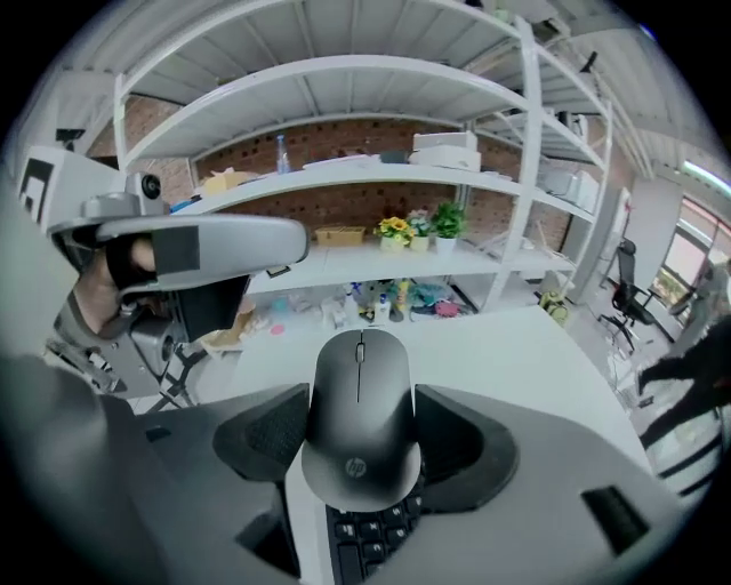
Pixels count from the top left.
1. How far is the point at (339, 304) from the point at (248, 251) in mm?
1107 mm
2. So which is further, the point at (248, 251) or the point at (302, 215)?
the point at (302, 215)
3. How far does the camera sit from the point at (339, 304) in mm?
1172 mm
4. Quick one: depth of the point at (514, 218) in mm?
663 mm
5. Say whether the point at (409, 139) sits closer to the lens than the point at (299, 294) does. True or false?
true
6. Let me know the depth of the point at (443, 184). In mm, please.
1101 mm
